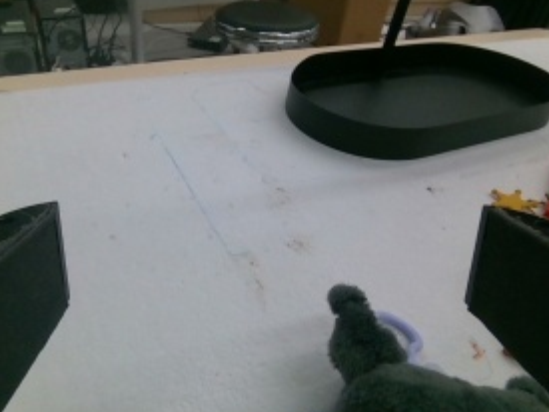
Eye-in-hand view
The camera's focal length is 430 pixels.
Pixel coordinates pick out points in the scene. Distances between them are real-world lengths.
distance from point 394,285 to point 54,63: 156.2 cm
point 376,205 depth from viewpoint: 31.5 cm
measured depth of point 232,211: 28.7 cm
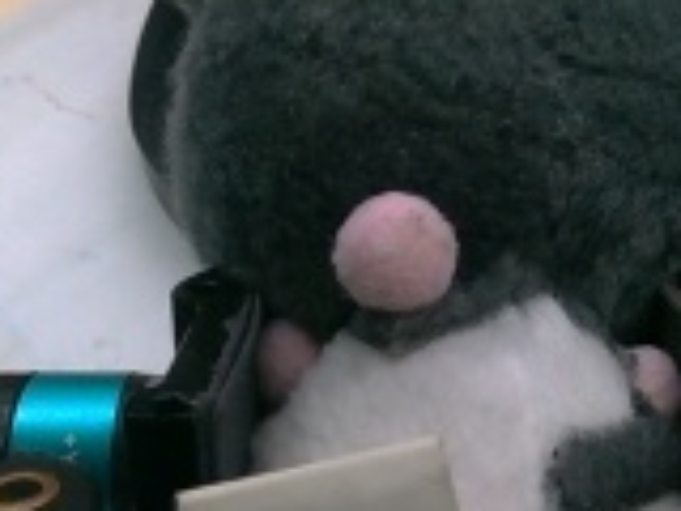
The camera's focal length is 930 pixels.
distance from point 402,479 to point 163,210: 27.8 cm
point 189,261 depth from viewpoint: 32.5 cm
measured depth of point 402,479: 6.8 cm
